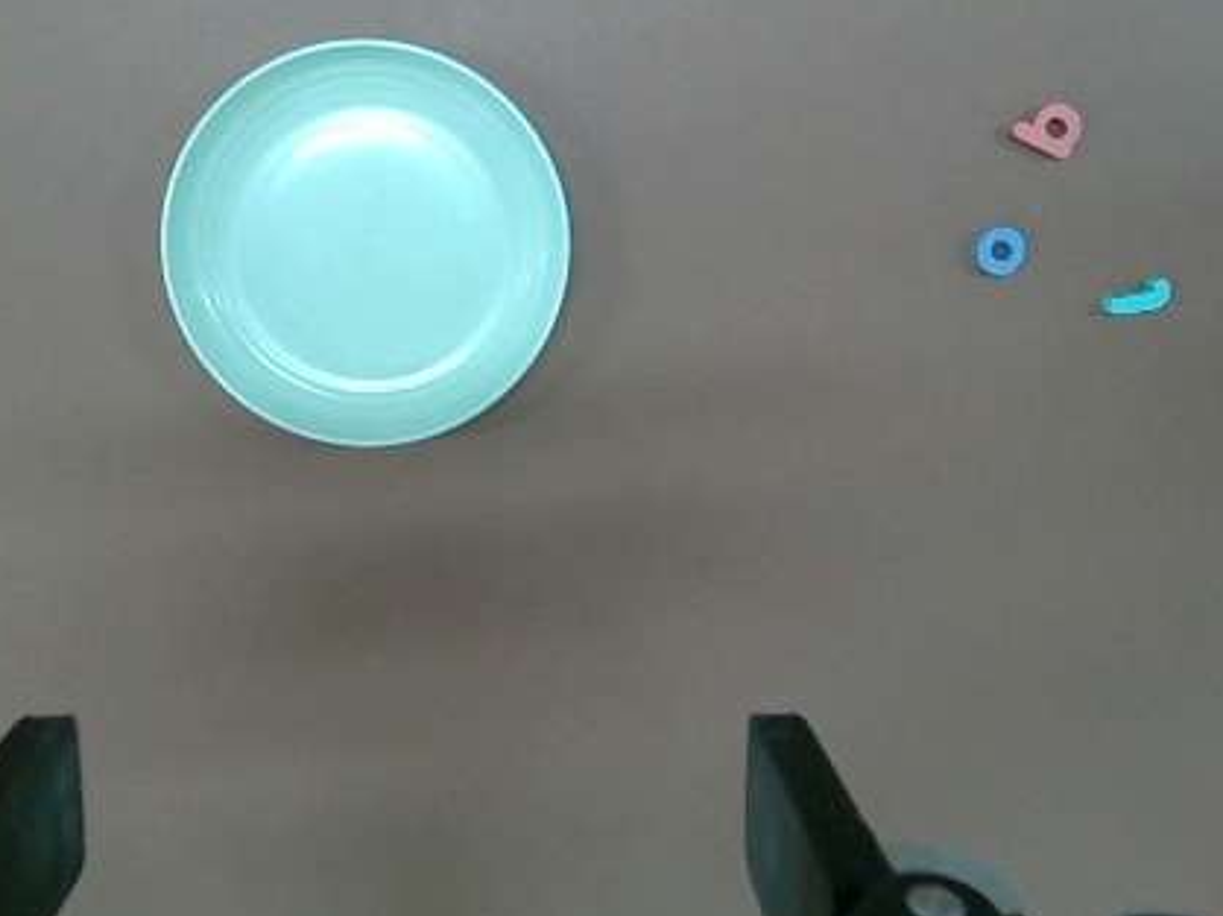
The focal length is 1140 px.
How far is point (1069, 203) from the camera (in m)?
0.58
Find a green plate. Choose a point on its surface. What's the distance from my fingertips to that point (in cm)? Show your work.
Where the fingertips would meet: at (417, 740), depth ≈ 16.4 cm
Green plate: at (367, 232), depth ≈ 56.8 cm
Ahead = object depth − fingertip depth = 56.8 − 16.4 = 40.4 cm
Right of the fingertips ≈ -5.0 cm
Down from the fingertips ≈ -10.2 cm
Total distance = √(ahead² + right² + down²) = √(40.4² + (-5.0)² + (-10.2)²) = 42.0 cm
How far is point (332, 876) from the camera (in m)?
0.62
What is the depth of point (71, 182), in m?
0.57
